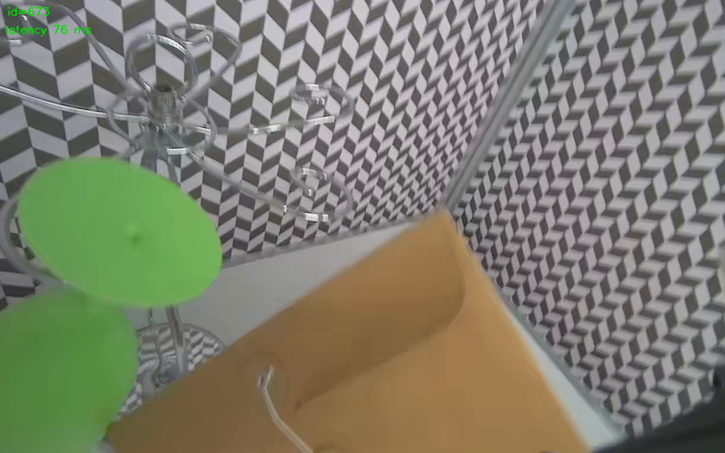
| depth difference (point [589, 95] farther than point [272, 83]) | 14.0 cm |
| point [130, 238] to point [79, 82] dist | 27.4 cm |
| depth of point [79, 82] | 38.1 cm |
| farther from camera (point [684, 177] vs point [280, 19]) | point [684, 177] |
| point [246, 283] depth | 59.4 cm |
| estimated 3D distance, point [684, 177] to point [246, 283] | 63.8 cm |
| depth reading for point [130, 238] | 19.3 cm |
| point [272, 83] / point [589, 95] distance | 48.4 cm |
